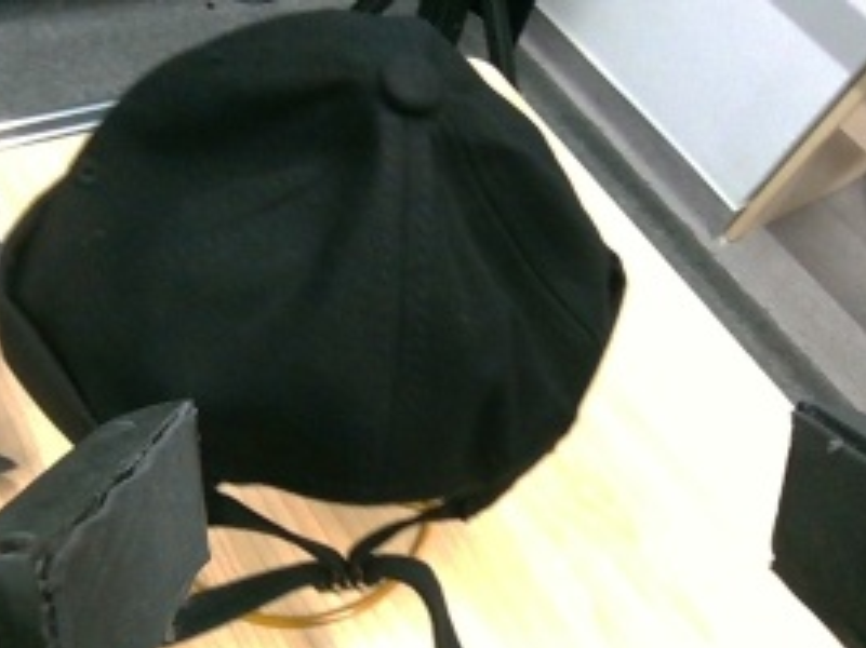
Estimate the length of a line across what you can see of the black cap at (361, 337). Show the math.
True size ≈ 16.1 cm
Opposite edges: (119, 105), (510, 480)
Apparent size = √((510 - 119)² + (480 - 105)²) = 542 px
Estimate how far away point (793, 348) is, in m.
1.430
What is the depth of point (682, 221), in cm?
154.1
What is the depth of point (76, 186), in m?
0.209
